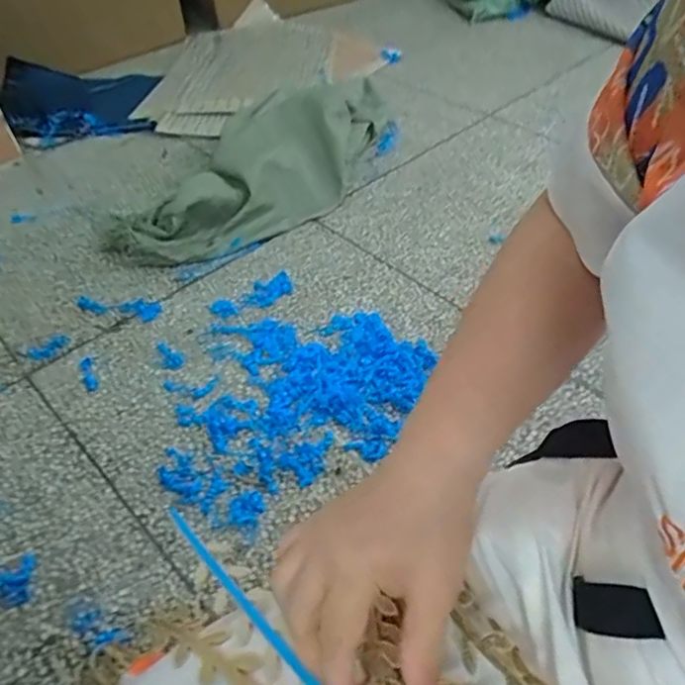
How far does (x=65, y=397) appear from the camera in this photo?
1233 mm

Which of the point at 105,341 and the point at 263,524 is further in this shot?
the point at 105,341

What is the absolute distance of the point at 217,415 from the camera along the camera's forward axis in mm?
1177

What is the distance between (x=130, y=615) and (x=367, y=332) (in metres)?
0.703

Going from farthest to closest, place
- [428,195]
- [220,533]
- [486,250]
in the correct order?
1. [428,195]
2. [486,250]
3. [220,533]

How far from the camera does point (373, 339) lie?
1283mm

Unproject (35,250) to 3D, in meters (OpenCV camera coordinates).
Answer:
(-0.833, -0.248, 1.597)

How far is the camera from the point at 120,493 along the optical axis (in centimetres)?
107.8

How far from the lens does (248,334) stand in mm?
1316

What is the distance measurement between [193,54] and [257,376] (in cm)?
163.6

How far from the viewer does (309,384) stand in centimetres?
120.5

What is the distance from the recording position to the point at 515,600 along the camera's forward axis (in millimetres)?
324

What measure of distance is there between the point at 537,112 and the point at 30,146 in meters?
1.734

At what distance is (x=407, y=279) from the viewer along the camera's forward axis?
142.5 cm

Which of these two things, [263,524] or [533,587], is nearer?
[533,587]

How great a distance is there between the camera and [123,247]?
1.513 m

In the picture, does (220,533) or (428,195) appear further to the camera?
(428,195)

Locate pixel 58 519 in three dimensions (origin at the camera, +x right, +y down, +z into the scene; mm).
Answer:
(-504, 314, 1048)

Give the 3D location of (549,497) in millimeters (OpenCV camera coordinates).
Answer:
(124, 93, 352)

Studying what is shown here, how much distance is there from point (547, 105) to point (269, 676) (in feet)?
6.615

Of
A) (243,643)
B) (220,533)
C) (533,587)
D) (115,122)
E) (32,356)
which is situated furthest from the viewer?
(115,122)

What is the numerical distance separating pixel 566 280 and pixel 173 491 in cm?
90.5

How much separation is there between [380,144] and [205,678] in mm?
1695
